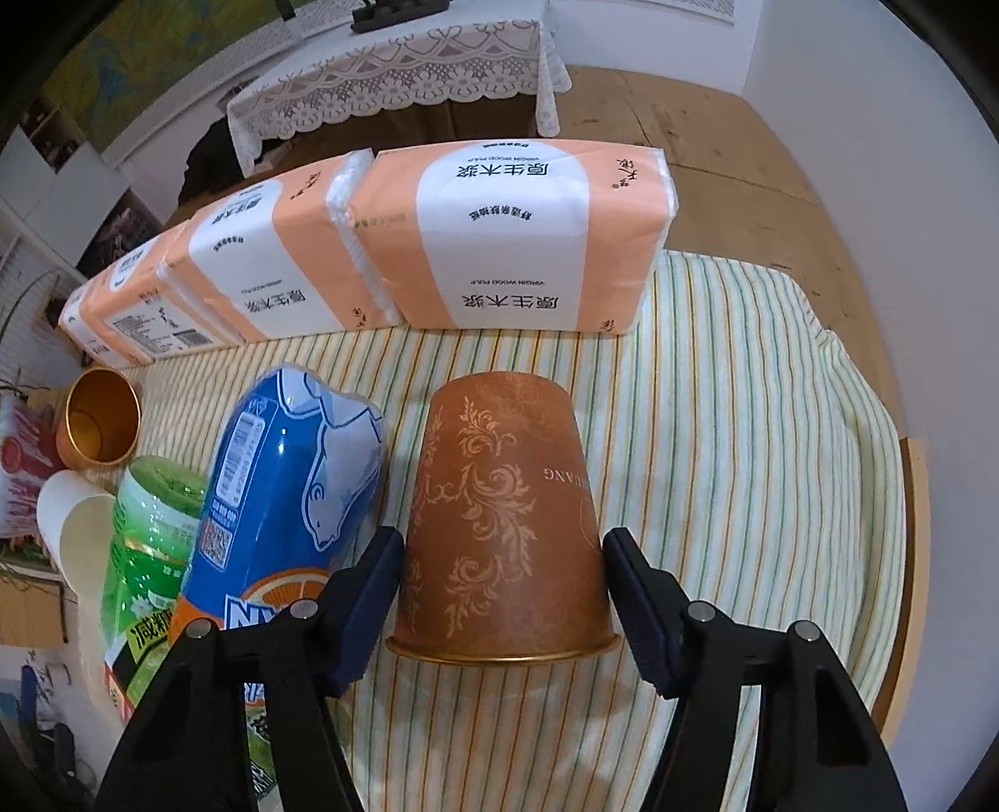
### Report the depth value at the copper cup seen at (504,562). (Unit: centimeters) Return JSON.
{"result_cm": 9.0}

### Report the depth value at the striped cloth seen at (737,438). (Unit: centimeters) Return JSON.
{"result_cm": 15.4}

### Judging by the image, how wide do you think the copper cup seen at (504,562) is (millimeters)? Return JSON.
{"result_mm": 54}

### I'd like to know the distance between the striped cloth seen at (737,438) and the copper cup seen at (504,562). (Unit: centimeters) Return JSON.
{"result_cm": 12.9}

